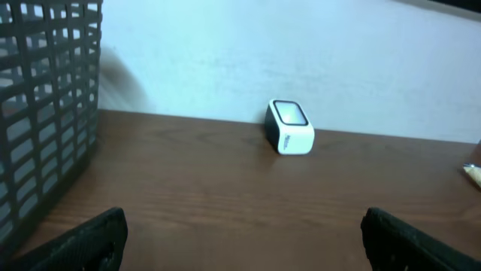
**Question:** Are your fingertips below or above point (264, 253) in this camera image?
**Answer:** above

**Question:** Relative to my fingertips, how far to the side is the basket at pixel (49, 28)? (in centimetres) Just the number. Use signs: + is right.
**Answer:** -18.4

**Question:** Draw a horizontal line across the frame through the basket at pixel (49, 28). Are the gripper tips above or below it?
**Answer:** below

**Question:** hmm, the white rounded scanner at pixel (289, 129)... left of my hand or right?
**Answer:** right

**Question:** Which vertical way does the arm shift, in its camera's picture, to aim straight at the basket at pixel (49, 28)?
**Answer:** up

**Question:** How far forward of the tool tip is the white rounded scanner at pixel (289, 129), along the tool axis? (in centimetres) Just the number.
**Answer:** 40.2

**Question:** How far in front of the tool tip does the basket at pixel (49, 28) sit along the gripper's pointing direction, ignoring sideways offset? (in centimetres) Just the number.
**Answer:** 18.1

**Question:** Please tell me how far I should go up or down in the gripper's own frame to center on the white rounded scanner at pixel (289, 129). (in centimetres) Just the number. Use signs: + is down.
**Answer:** 14.3

